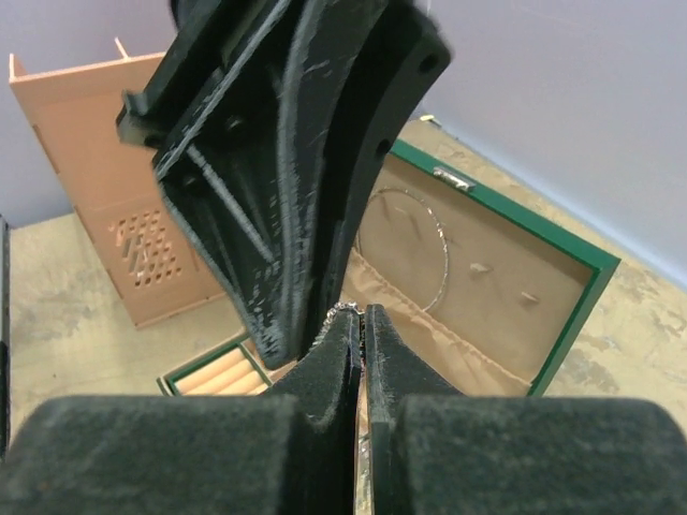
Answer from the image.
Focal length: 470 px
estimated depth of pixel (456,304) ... 36.2 cm
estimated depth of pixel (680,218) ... 54.6 cm
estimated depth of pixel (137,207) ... 44.6 cm
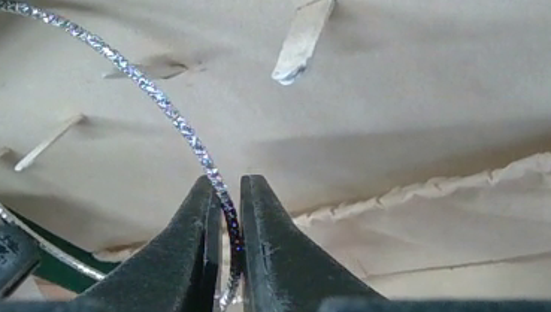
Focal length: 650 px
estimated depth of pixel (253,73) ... 13.7 cm
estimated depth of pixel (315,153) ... 16.1 cm
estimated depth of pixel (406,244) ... 19.4 cm
